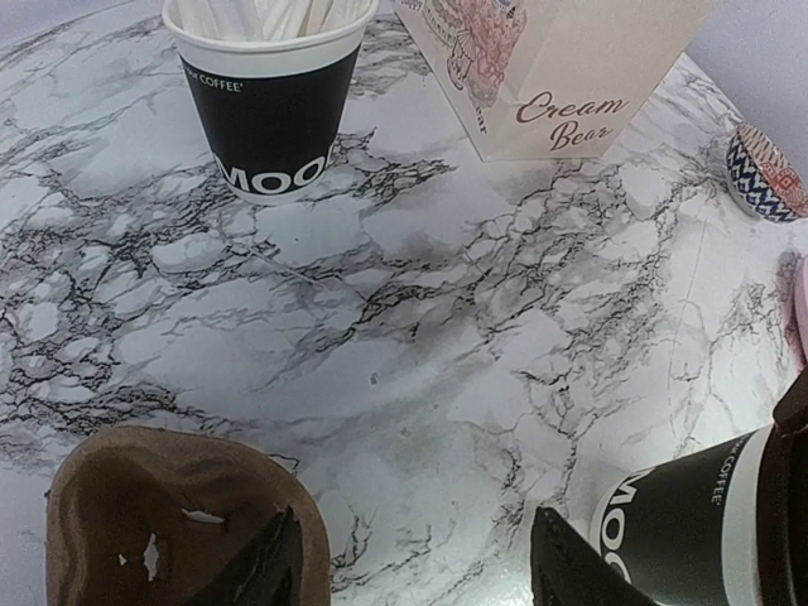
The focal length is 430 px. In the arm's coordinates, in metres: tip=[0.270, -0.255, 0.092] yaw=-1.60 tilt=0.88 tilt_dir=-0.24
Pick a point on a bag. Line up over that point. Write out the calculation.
Bag: at (546, 78)
Going straight down, the gripper lands at: (370, 514)
Gap right in the picture ≈ 0.079 m
Gap up in the picture ≈ 0.210 m
Picture right, in the arm's axes = (cos(yaw), sin(yaw)) = (cos(-1.60), sin(-1.60)) = (-0.029, -1.000)
Picture up, in the arm's axes = (-sin(yaw), cos(yaw)) = (1.000, -0.029)
Move = gap right · picture right + gap up · picture up = 0.079 · (-0.029, -1.000) + 0.210 · (1.000, -0.029) = (0.208, -0.085) m
Goal = tip + move = (0.270, -0.255) + (0.208, -0.085) = (0.478, -0.340) m
Length of the move = √(0.208² + (-0.085)²) = 0.225 m
Lined up to begin with (within 0.02 m)? 0.225 ≥ 0.02, so no
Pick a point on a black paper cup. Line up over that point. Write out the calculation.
Black paper cup: at (702, 529)
Going straight down, the gripper lands at: (370, 514)
Gap right in the picture ≈ 0.094 m
Gap up in the picture ≈ -0.012 m
Picture right, in the arm's axes = (cos(yaw), sin(yaw)) = (cos(-1.60), sin(-1.60)) = (-0.029, -1.000)
Picture up, in the arm's axes = (-sin(yaw), cos(yaw)) = (1.000, -0.029)
Move = gap right · picture right + gap up · picture up = 0.094 · (-0.029, -1.000) + (-0.012) · (1.000, -0.029) = (-0.015, -0.094) m
Goal = tip + move = (0.270, -0.255) + (-0.015, -0.094) = (0.255, -0.349) m
Length of the move = √((-0.015)² + (-0.094)²) = 0.095 m
Lined up to begin with (within 0.02 m)? 0.095 ≥ 0.02, so no
